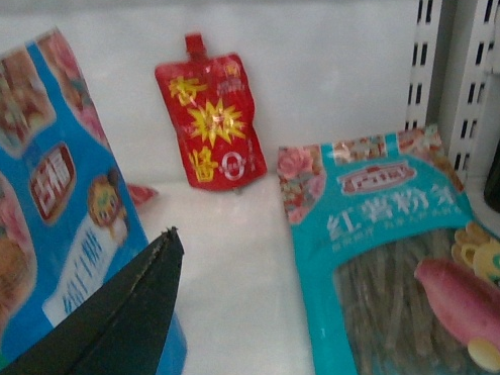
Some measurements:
1. how about the teal sweet-potato noodle packet, up or down from the gripper's centerline in the gripper cam?
Nudge it down.
2. tool tip to the red spouted pouch, distance please
(in centimeters) No need to be exact.
The red spouted pouch is 37 centimeters away.
3. By how much, and which way, is the teal sweet-potato noodle packet off to the side of the gripper (centimeters)? No need to be exact.
It's 6 centimeters right.
4. How far forward is the blue snack bag, measured from the fingertips along where the gripper points (centimeters)? No need to be exact.
About 7 centimeters, forward only.
5. Ignoring left-right and up-down, how far ahead of the fingers along the approach axis is the teal sweet-potato noodle packet (centimeters)? No need to be exact.
Around 16 centimeters to go.
